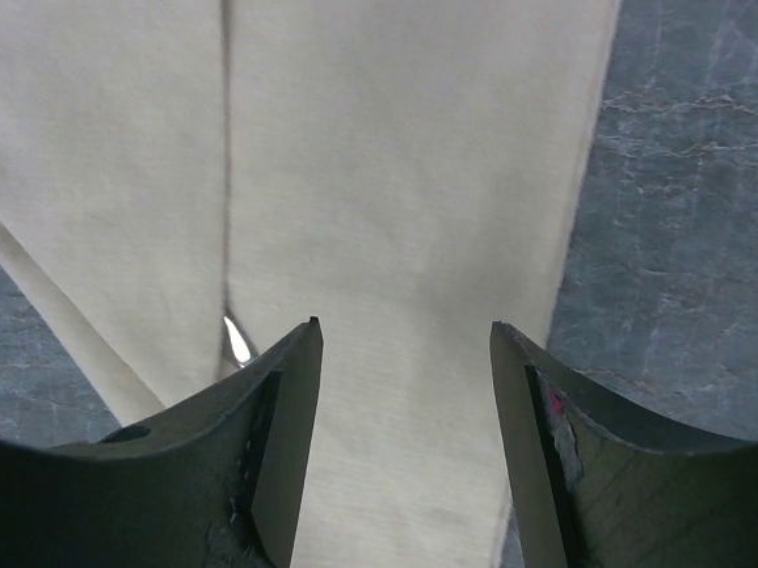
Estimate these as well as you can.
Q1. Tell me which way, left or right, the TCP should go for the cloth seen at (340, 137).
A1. left

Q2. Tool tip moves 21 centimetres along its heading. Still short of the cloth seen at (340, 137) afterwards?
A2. no

